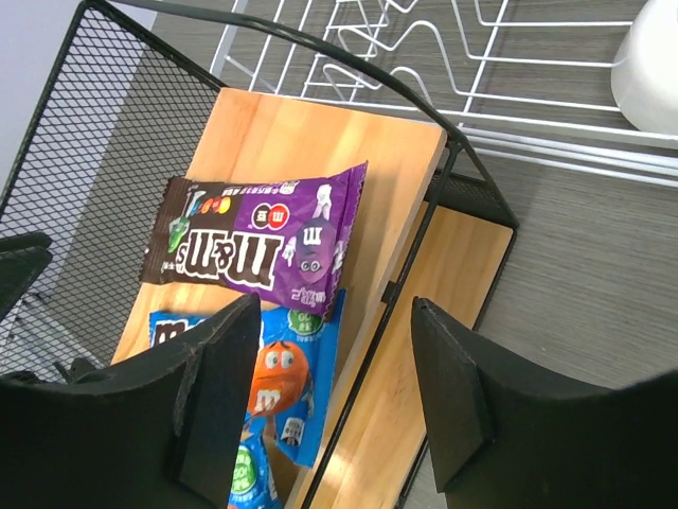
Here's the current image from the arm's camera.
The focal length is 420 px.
direction to move the purple bag near (271, 241) to reach the plank near (456, 267), left or right: right
Relative to the purple bag near (271, 241), the plank near (456, 267) in camera depth is farther.
